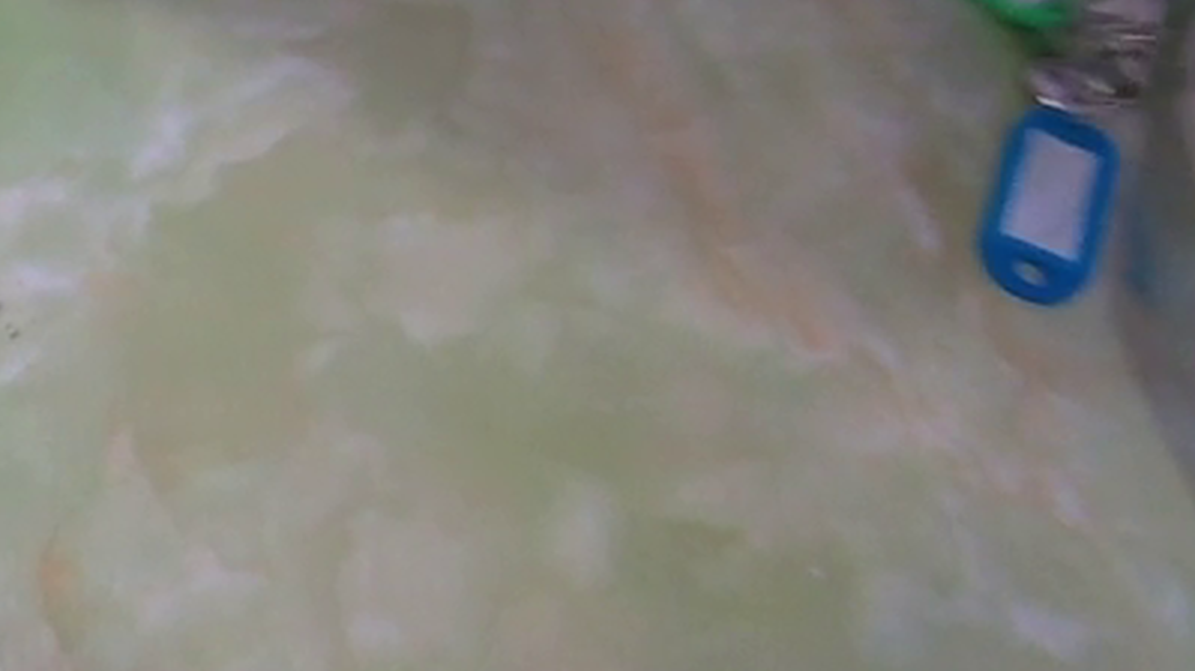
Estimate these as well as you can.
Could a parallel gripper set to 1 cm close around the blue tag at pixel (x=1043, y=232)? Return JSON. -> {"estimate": false}
